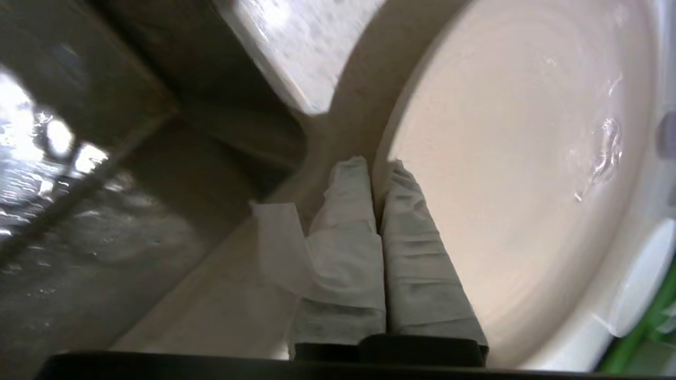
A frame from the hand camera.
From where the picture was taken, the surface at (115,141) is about 28.9 centimetres away.
